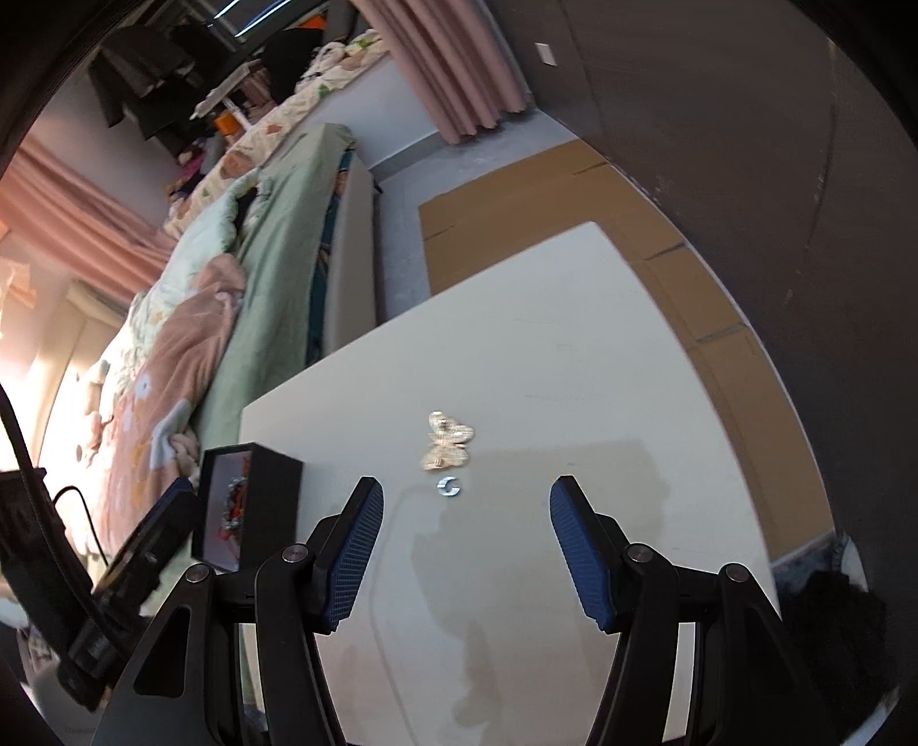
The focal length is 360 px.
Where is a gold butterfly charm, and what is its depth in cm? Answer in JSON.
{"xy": [451, 436], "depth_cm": 24.4}
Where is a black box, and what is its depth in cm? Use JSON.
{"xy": [250, 485], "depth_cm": 24.1}
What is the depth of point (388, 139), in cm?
130.5
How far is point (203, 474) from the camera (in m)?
0.283
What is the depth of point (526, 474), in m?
0.211
